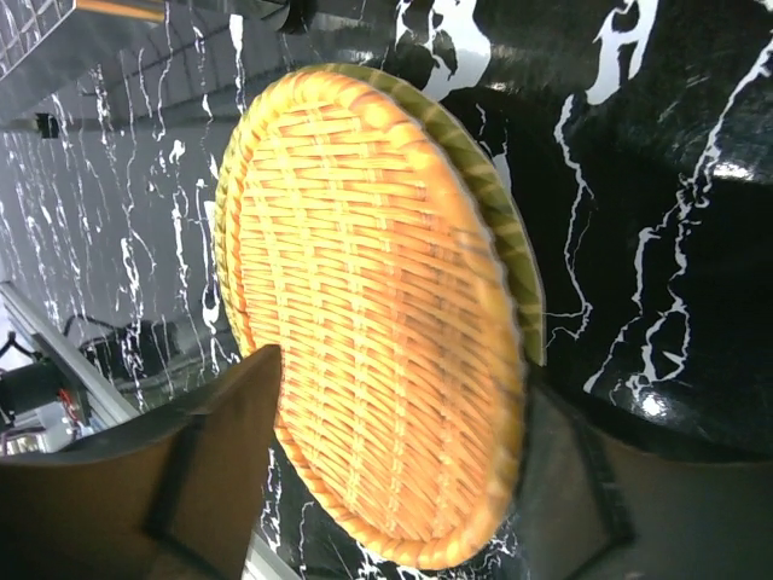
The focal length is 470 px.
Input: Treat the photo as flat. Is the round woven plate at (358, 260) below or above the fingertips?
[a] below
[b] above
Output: [b] above
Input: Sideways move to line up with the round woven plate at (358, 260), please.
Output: left by 1.0 cm
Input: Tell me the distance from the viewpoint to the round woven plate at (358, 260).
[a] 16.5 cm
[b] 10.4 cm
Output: [a] 16.5 cm
